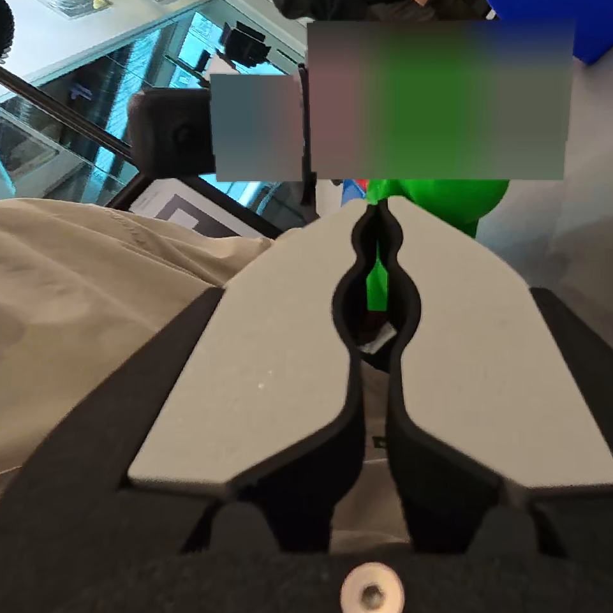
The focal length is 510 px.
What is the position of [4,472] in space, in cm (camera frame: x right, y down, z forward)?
(-14.3, 7.8, 29.0)

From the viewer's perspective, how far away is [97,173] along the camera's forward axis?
464.4cm

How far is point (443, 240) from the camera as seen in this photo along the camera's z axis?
104 mm

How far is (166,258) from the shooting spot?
1.503 ft

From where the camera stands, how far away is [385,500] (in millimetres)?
330

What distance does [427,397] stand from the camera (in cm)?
7.5

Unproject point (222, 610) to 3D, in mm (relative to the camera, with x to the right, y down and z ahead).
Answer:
(-7, 28, 54)

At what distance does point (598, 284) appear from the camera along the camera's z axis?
0.769 feet

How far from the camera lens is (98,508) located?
0.068 meters

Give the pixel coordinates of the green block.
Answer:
(436, 201)

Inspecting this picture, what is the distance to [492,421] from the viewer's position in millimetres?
70
